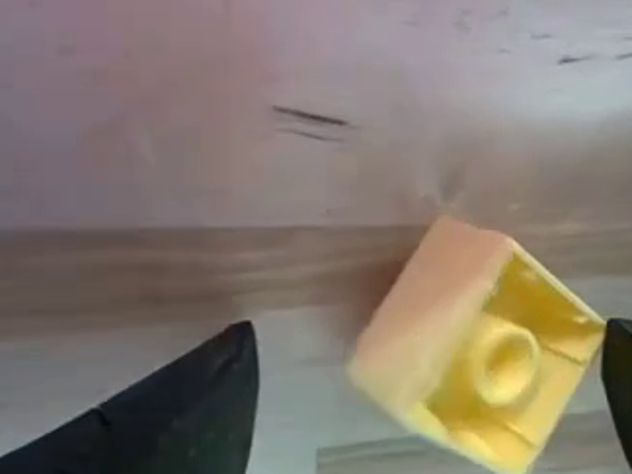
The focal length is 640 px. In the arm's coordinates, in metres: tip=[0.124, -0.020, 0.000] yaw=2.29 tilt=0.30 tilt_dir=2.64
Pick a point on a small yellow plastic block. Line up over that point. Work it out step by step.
Small yellow plastic block: pixel (480, 338)
Going straight down, the gripper lands at: (444, 360)
Error right in the picture: about 0.002 m
Error up in the picture: about 0.008 m
Picture right, in the arm's axes = (cos(yaw), sin(yaw)) = (cos(2.29), sin(2.29)) = (-0.659, 0.752)
Picture up, in the arm's axes = (-sin(yaw), cos(yaw)) = (-0.752, -0.659)
Move = error right * picture right + error up * picture up = 0.002 * (-0.659, 0.752) + 0.008 * (-0.752, -0.659) = (-0.007, -0.004) m
Goal = tip + move = (0.124, -0.020) + (-0.007, -0.004) = (0.117, -0.024) m
Length of the move = sqrt((-0.007)^2 + (-0.004)^2) = 0.008 m
Lined up already (within 0.02 m)? 0.008 < 0.02, so yes
